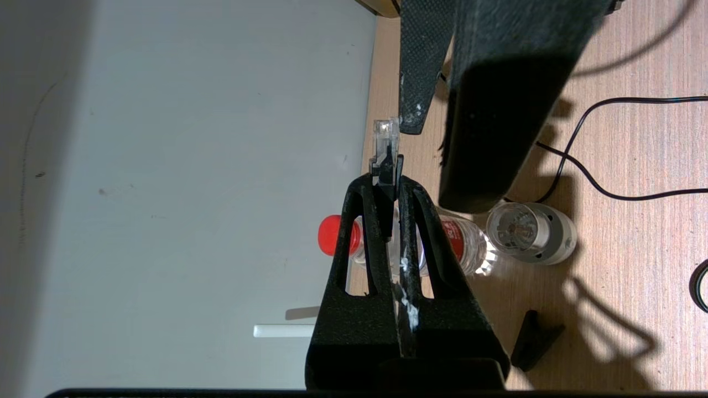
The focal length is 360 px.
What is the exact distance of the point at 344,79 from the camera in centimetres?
57.7

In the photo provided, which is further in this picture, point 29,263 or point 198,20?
point 198,20

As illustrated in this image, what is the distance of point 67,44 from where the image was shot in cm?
33.7

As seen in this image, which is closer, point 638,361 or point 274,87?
point 638,361

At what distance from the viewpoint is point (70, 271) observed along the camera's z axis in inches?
13.15

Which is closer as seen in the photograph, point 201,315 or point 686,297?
point 686,297

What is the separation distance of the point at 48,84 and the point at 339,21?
400mm

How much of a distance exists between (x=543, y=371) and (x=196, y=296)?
0.375 meters

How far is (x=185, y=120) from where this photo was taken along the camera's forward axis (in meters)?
0.407

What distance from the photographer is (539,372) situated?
35.2 cm

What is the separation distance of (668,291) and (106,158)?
51.9 cm

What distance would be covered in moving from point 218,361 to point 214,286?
9.0 centimetres

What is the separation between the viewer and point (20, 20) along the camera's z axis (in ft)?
1.035

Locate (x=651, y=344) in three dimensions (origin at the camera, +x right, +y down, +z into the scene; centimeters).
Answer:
(24.6, 11.5, 29.3)

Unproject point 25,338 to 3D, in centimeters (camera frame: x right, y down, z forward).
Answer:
(-28.5, 11.7, 31.3)

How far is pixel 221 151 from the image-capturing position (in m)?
0.436

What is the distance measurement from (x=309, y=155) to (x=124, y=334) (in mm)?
309

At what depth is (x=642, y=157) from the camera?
0.314 m

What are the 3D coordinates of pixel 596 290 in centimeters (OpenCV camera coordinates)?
(22.2, 7.8, 32.5)

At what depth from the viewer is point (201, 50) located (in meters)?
0.423

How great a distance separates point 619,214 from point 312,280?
0.375 meters
